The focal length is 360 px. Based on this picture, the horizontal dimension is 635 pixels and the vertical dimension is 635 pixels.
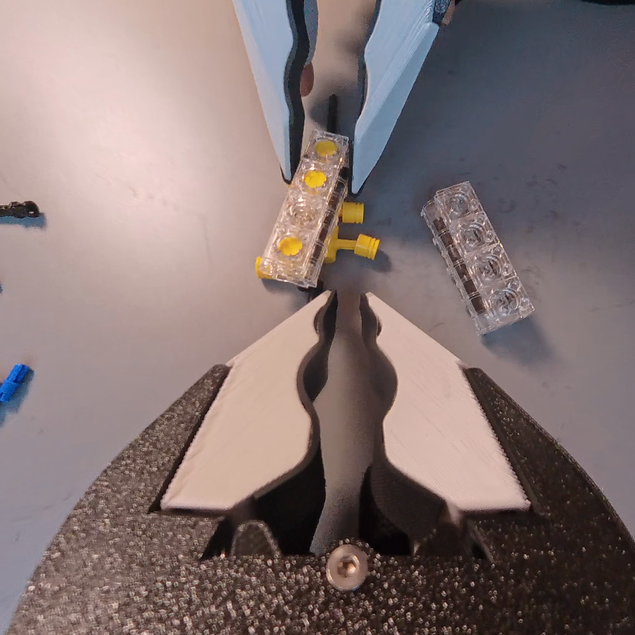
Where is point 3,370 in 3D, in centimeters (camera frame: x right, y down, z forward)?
(-13.0, 2.3, 16.7)

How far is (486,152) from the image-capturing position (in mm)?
186

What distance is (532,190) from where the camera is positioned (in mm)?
178

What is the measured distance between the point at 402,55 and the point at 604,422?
169 millimetres

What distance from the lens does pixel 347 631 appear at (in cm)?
4.4

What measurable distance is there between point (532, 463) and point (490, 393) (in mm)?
20

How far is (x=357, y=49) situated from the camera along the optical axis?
209mm

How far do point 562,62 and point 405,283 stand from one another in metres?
0.164

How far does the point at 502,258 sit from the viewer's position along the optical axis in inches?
5.85

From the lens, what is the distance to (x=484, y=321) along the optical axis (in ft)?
0.490

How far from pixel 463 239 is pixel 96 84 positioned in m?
0.204

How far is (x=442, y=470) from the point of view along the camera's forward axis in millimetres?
66

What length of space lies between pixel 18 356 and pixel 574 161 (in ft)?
0.915

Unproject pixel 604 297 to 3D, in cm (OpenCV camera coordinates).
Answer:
(13.7, -0.9, 16.0)

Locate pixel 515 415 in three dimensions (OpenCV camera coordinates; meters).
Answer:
(0.045, 0.023, 0.077)

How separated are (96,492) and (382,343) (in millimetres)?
73

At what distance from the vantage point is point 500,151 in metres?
0.186

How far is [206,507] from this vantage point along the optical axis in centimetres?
6.4
